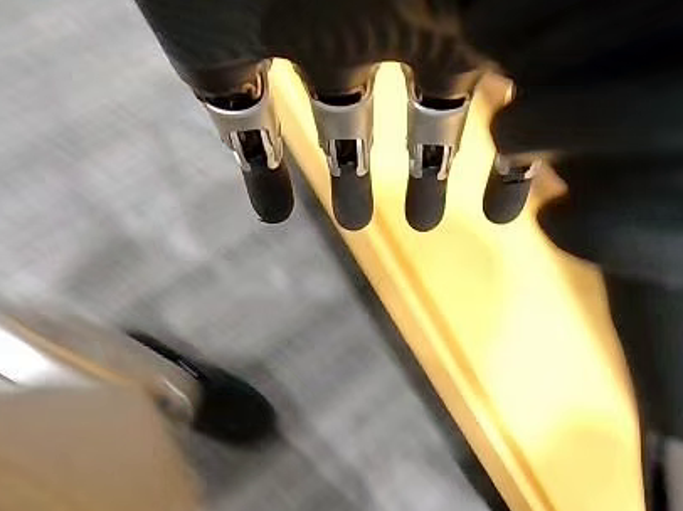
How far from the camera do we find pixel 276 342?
548mm

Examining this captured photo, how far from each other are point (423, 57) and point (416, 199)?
82mm

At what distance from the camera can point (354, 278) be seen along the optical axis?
58.4 centimetres

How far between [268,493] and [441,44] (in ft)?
1.743

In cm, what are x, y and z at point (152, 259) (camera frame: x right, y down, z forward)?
(-18.8, 0.6, 52.8)

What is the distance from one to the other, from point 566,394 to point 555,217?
1.334ft

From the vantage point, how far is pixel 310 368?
0.554m

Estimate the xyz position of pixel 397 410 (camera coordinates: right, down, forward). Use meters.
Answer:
(0.067, 0.182, 0.575)

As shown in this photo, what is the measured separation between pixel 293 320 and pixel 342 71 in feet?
1.561

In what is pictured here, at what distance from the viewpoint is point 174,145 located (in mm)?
552

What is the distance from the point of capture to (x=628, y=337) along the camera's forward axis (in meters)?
0.063

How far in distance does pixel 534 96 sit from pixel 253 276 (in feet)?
1.660

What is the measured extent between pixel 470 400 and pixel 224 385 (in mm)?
262

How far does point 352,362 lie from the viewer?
0.568 meters

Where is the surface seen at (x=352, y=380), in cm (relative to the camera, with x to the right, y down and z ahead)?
(1.3, 14.3, 56.5)

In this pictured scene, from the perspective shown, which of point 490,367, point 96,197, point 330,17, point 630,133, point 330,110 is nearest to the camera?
point 630,133

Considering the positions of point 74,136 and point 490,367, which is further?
point 74,136

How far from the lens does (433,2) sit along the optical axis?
6.9cm

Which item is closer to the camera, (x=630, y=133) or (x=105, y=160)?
(x=630, y=133)

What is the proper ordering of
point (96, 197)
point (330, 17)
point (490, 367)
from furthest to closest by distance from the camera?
point (96, 197) → point (490, 367) → point (330, 17)

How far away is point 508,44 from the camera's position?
0.061 metres

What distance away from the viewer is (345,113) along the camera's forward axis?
0.131 metres

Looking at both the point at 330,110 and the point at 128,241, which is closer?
the point at 330,110
